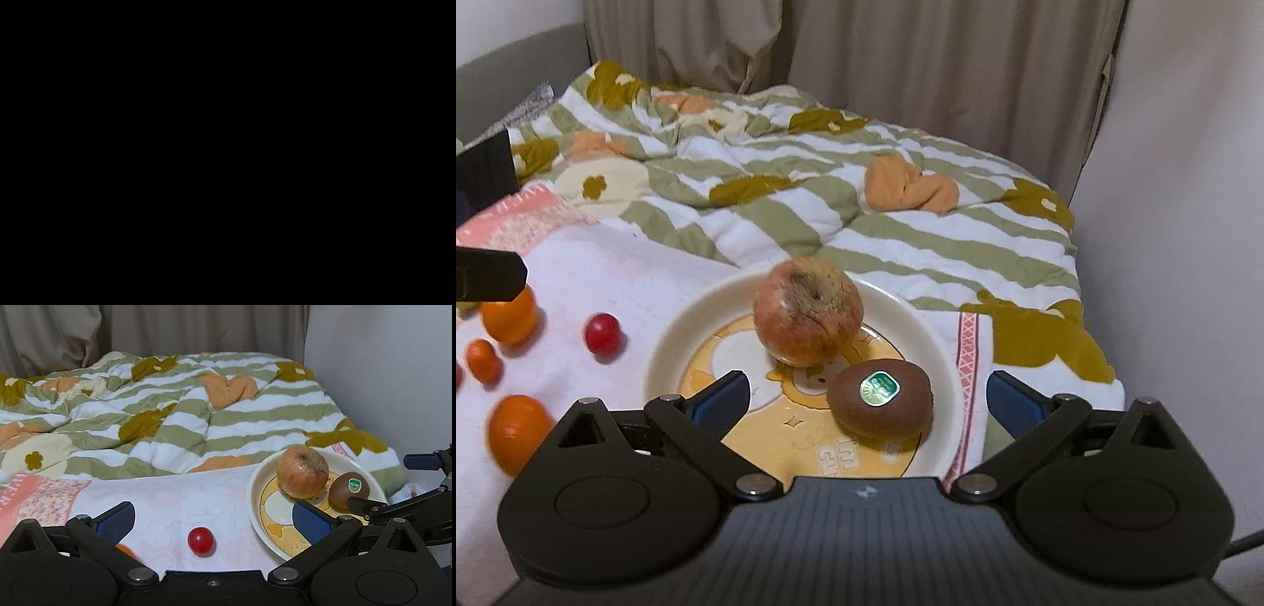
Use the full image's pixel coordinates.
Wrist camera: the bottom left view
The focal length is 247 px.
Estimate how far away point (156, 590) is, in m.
0.055
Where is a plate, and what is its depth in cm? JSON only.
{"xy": [255, 491], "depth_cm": 31.3}
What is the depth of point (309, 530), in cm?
11.8
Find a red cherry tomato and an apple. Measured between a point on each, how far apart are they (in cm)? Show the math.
Red cherry tomato: pixel (201, 541), depth ≈ 26.7 cm
Apple: pixel (302, 477), depth ≈ 28.6 cm
Offset in the image plane ≈ 14.3 cm
Depth offset = 28.6 − 26.7 = 1.9 cm
Total distance = √(offset in the image plane² + depth offset²) = √(14.3² + 1.9²) = 14.4 cm
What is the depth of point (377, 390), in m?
0.766
